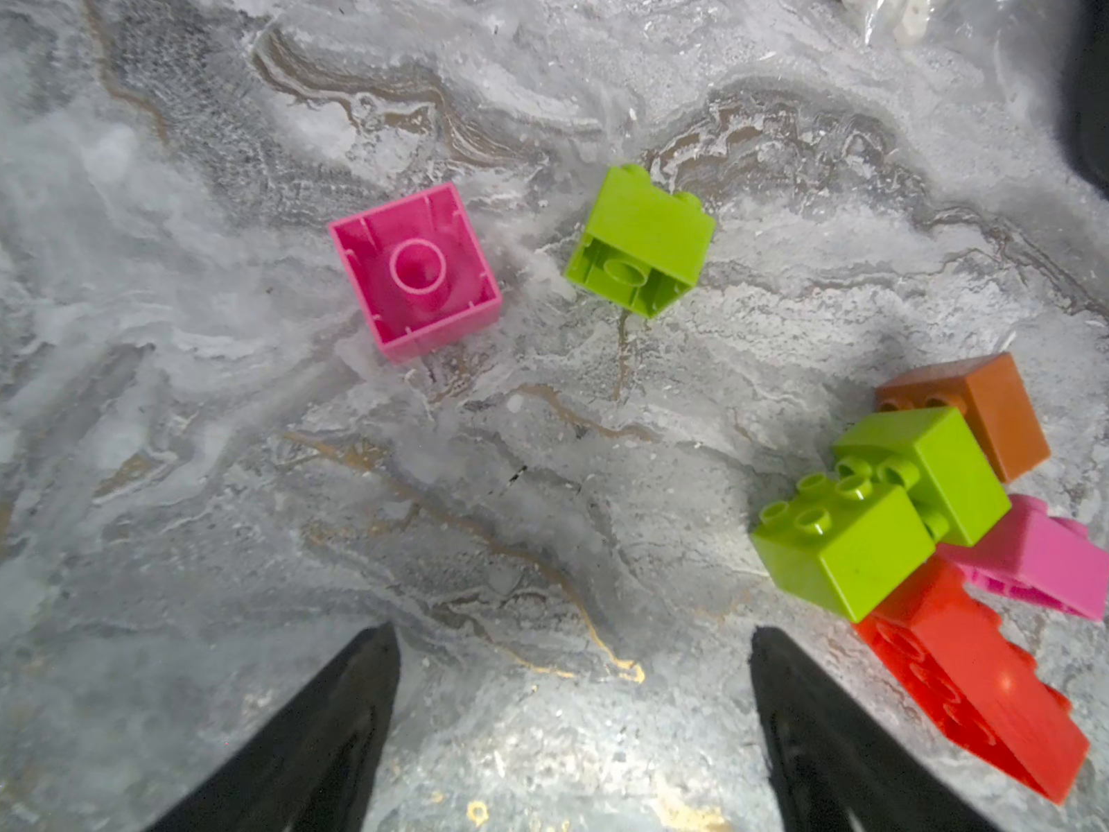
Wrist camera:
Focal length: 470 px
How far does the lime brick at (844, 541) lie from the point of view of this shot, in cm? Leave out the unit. 11.9
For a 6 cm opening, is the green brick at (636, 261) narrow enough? yes
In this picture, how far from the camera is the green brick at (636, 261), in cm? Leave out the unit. 12.3
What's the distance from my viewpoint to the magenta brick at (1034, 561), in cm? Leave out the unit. 13.2
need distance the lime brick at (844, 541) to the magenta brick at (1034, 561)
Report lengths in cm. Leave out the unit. 6.4
